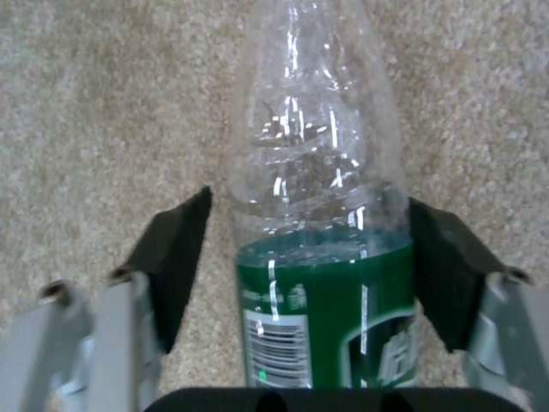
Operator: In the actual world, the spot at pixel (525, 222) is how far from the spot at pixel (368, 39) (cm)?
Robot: About 9.1 centimeters apart.
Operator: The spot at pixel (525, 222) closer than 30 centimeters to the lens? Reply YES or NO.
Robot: YES
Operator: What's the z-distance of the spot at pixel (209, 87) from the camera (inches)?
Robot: I'd say 6.0 inches.
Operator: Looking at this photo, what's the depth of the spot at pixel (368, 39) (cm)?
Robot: I'd estimate 12.4 centimeters.
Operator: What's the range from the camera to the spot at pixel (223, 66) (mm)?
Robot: Somewhere near 148 millimeters.
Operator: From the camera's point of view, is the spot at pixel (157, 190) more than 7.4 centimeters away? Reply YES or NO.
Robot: YES
